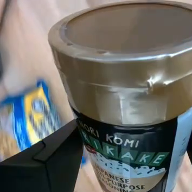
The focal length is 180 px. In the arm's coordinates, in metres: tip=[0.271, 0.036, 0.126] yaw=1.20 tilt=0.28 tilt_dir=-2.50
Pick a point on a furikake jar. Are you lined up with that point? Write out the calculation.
Furikake jar: pixel (134, 92)
Where the gripper would land: (137, 126)
Offset right in the picture ≈ 0.006 m
Offset up in the picture ≈ 0.031 m
Picture right, in the arm's axes = (cos(yaw), sin(yaw)) = (cos(1.20), sin(1.20)) = (0.362, 0.932)
Picture up, in the arm's axes = (-sin(yaw), cos(yaw)) = (-0.932, 0.362)
Move = offset right · picture right + offset up · picture up = 0.006 · (0.362, 0.932) + 0.031 · (-0.932, 0.362) = (-0.027, 0.017) m
Goal = tip + move = (0.271, 0.036) + (-0.027, 0.017) = (0.244, 0.053) m
Length of the move = √((-0.027)² + 0.017²) = 0.032 m
Lined up (within 0.02 m)? 0.032 ≥ 0.02, so no
